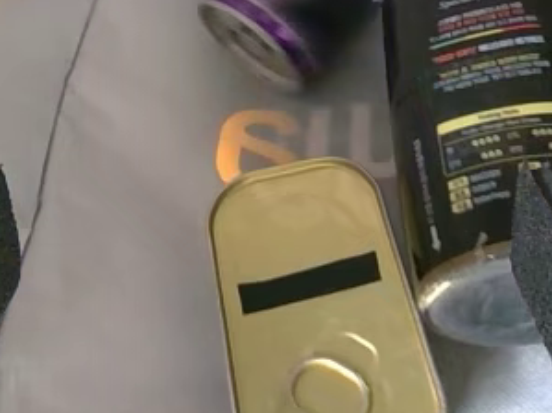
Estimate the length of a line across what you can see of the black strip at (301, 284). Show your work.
True size ~ 4.3 cm
Opposite edges: (240, 300), (378, 266)
Apparent size = sqrt((378 - 240)**2 + (300 - 266)**2) = 142 px
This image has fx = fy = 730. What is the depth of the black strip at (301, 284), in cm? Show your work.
Depth = focal length * true size / apparent size = 730 * 4.3 / 142 = 22.1 cm
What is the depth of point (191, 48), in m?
0.337
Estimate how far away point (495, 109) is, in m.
0.208
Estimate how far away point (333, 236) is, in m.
0.225
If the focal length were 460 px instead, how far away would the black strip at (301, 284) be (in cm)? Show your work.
Depth = focal length * true size / apparent size = 460 * 4.3 / 142 = 13.9 cm
